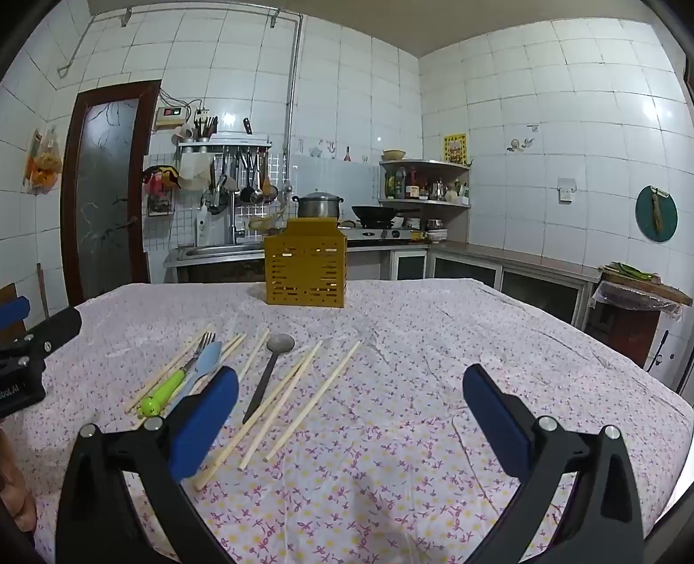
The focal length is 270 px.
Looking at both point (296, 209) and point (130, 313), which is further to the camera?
point (296, 209)

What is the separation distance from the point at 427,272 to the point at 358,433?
1.626 metres

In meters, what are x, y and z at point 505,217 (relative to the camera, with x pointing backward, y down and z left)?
(-1.736, -0.482, -1.172)

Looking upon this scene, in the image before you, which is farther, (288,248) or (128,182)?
(128,182)

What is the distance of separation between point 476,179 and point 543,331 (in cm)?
192.8

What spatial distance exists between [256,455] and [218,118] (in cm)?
181.4

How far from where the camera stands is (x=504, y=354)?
11.92 inches

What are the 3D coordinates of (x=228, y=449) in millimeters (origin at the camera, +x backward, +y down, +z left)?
(-159, 123, 88)

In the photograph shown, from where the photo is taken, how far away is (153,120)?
1116 millimetres

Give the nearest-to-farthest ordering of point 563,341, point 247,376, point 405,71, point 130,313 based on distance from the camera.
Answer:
point 247,376 → point 563,341 → point 130,313 → point 405,71

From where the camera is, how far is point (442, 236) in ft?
6.769

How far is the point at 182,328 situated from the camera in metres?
0.369

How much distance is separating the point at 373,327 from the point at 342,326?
4.7 centimetres

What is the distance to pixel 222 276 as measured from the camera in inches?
44.88

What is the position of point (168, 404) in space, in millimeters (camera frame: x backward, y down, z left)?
(-192, 111, 164)

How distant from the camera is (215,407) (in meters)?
0.079

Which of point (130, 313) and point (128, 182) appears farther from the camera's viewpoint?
point (128, 182)

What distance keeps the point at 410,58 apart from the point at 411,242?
206.0 centimetres

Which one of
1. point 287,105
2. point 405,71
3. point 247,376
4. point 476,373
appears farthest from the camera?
point 405,71

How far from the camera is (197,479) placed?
125mm

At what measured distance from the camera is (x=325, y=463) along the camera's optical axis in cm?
15.8

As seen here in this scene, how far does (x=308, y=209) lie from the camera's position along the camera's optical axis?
146.6 cm

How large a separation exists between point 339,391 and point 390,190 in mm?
2080
